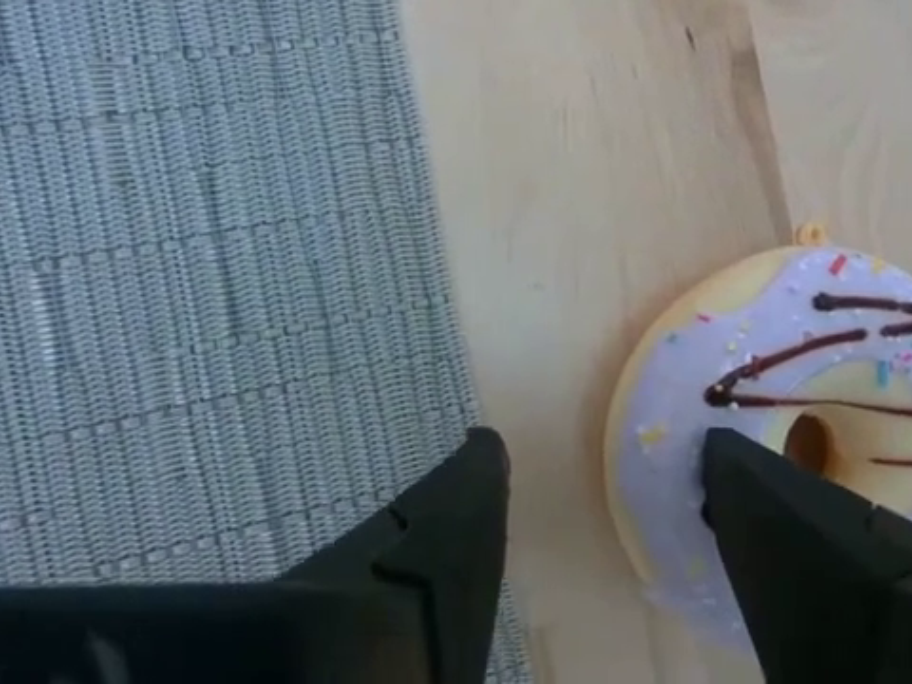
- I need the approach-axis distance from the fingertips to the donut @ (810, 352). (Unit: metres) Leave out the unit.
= 0.008
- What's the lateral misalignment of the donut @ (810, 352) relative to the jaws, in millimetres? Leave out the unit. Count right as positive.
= 37
